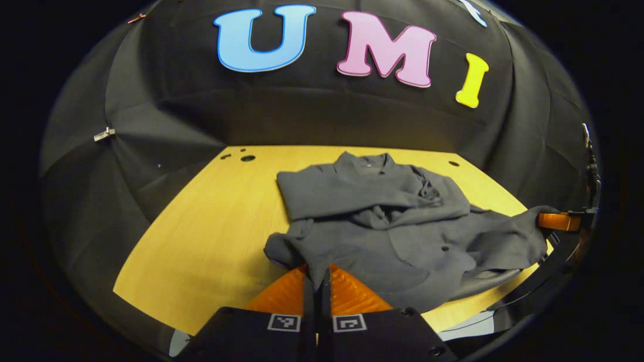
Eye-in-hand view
Prompt: Say the depth of the spot at pixel 391,192. In m, please.
Response: 0.366

Prompt: I want the one farther from the camera, the spot at pixel 398,50 or the spot at pixel 389,121.
Response: spot at pixel 389,121

Prompt: Find the depth of the spot at pixel 220,153. In m, please.
Response: 0.669

Prompt: between the spot at pixel 458,183 and the spot at pixel 248,218 which is further from camera
Response: spot at pixel 458,183

Prompt: Give me the depth of the spot at pixel 163,119. In m, please.
Response: 0.504

Prompt: Please compute the straight-line distance between the spot at pixel 391,192 and the spot at pixel 389,121. In m, please.
Response: 0.433

Prompt: The spot at pixel 398,50 from the spot at pixel 248,218, distance (m)?
Response: 0.722

